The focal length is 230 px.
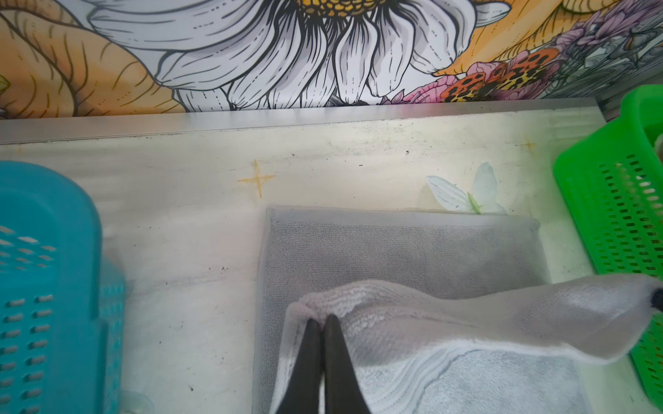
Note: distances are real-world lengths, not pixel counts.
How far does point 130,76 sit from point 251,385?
255 mm

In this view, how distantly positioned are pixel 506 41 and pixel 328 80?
0.20 m

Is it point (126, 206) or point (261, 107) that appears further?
point (261, 107)

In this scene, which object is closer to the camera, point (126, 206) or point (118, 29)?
point (118, 29)

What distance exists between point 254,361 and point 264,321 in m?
0.03

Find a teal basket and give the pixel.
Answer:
[47, 268]

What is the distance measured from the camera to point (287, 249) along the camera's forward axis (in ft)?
0.70

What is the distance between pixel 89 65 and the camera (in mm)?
178

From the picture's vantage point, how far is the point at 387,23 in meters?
0.20

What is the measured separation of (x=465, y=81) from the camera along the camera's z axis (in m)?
0.30

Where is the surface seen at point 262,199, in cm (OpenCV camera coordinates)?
(-5.8, 0.0, 22.0)

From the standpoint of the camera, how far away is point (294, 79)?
23.8 cm

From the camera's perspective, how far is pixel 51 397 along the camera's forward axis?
0.08 meters

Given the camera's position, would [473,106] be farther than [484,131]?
Yes

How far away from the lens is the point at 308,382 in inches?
2.49

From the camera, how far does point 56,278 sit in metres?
0.09

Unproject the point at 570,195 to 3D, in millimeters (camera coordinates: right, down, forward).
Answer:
(326, -5, 306)

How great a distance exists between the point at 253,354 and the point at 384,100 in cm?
29.8
